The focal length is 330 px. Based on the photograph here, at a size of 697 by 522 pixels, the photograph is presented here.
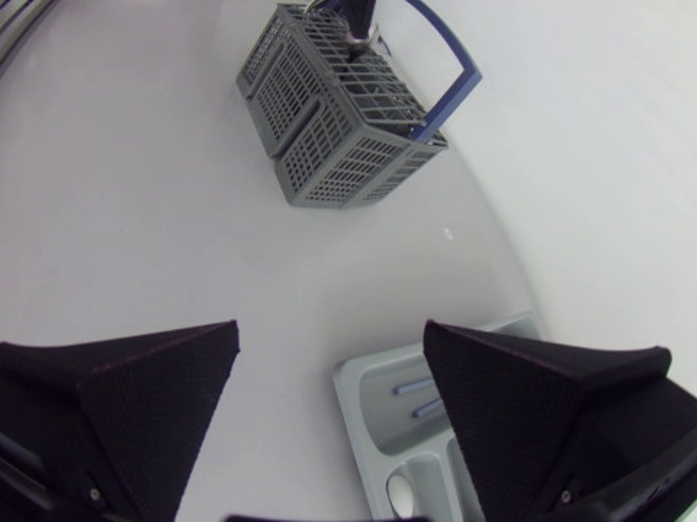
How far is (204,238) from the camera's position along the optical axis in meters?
0.244

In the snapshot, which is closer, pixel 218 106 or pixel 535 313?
pixel 218 106

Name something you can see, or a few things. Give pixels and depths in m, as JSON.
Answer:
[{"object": "basket", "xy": [341, 108], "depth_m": 0.243}]

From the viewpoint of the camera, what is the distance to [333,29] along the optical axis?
0.291 meters

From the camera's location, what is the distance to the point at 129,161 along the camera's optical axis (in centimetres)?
22.5

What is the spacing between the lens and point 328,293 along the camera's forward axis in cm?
29.8

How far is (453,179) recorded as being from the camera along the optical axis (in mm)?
644

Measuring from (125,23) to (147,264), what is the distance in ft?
1.200

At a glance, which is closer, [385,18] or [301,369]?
[301,369]

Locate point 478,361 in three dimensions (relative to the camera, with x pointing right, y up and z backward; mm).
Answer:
(32, -25, -73)

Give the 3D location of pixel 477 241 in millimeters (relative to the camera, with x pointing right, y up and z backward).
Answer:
(233, 34, -568)

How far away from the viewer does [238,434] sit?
7.53 inches

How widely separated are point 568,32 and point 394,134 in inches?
27.31

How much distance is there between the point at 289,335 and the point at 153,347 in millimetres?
197

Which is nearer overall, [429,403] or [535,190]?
[429,403]

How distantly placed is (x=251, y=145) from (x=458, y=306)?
32.6 cm

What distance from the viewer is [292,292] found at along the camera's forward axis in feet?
0.901

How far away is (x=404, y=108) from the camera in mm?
285
